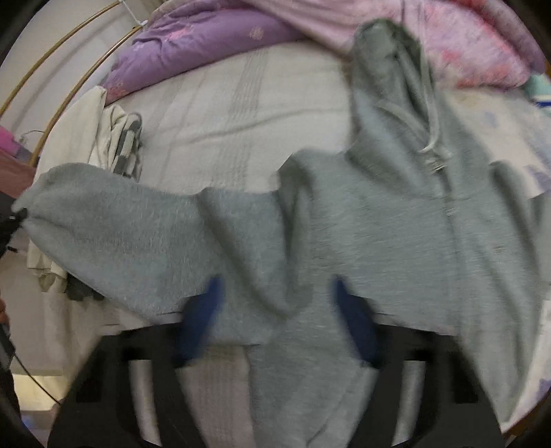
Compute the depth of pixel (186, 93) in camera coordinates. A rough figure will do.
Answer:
0.36 meters
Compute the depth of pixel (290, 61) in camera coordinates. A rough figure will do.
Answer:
0.33 meters
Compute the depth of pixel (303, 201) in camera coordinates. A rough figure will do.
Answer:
0.23 meters
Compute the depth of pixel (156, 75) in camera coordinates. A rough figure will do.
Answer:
0.41 meters
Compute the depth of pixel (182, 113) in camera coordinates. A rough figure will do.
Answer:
0.33 meters
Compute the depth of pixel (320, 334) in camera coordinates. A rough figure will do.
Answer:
0.18 meters
